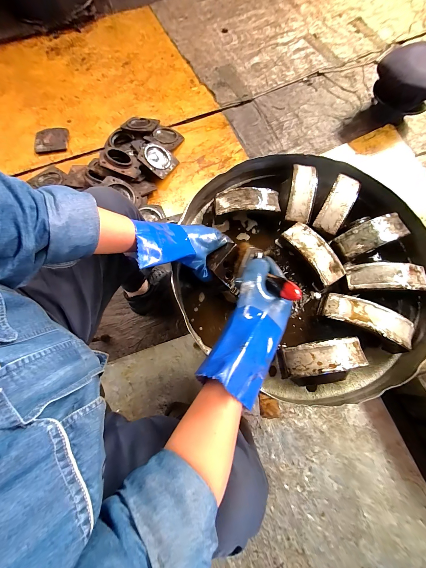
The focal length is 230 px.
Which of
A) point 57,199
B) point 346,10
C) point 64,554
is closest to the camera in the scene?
point 64,554

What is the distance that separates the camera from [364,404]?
758 millimetres

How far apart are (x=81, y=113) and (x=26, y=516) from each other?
6.048 feet

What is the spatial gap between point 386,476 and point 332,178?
0.894 metres

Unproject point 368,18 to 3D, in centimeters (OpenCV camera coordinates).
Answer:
(109.3, -187.0, 161.8)

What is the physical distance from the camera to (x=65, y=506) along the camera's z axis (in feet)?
0.572

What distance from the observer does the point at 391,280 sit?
0.486 m

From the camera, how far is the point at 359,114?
4.100 ft

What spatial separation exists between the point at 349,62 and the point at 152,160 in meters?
1.439

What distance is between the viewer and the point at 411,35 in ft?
4.915

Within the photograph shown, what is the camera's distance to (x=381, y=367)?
1.653ft

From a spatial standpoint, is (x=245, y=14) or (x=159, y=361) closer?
(x=159, y=361)

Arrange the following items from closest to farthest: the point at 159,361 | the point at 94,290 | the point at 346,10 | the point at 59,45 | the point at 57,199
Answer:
the point at 57,199
the point at 94,290
the point at 159,361
the point at 346,10
the point at 59,45

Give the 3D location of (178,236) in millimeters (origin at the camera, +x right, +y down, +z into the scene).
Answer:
(-70, -95, 457)

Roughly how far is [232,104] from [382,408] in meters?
1.606

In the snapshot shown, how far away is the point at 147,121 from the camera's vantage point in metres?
1.268

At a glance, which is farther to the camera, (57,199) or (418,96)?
(418,96)

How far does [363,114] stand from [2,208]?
1.674 meters

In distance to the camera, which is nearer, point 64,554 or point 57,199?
point 64,554

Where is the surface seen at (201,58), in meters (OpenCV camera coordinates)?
(-0.080, -1.519, 1.542)

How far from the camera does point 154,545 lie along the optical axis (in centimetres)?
20.4

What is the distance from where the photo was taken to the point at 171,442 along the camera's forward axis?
0.940 ft

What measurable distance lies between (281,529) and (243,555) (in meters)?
0.139
